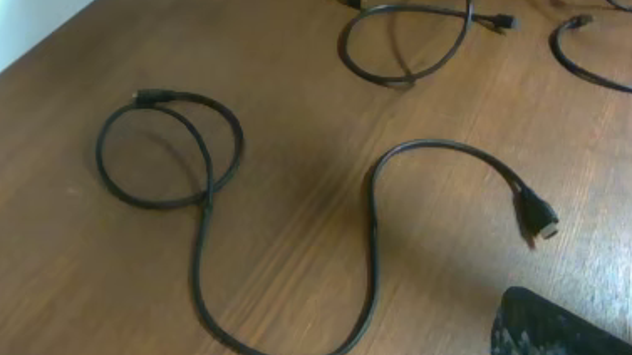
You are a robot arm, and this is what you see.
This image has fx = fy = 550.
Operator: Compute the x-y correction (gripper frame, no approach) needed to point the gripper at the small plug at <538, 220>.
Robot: right by 25.4 cm / down by 20.7 cm
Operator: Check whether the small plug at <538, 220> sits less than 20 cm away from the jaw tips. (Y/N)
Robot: N
